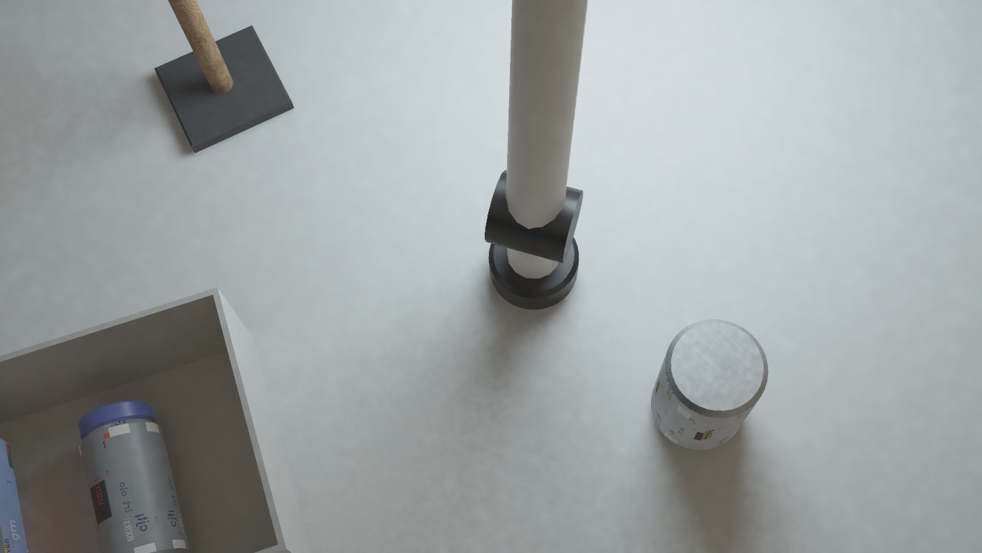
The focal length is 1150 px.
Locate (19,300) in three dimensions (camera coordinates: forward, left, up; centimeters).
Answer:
(98.1, 40.1, -2.1)

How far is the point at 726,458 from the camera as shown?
2.996 ft

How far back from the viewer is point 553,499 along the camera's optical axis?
906 millimetres

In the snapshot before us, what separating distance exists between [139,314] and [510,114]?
0.32 meters

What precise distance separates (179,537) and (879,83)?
0.71m

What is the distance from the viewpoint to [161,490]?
34.07 inches

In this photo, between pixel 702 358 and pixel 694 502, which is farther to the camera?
pixel 694 502

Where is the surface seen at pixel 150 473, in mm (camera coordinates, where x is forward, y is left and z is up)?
(866, 255, -148)

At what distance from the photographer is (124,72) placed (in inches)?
41.76

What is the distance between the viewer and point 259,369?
0.94 m

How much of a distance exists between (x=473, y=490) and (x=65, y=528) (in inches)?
12.64

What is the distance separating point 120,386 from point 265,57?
32.0 cm

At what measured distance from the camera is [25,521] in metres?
0.91

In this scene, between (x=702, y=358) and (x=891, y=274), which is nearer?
(x=702, y=358)

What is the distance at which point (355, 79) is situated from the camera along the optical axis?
105.0cm

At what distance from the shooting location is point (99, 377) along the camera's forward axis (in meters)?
0.92

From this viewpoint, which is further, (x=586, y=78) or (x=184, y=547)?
(x=586, y=78)

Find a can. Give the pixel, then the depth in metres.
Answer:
[708,384], 0.822 metres
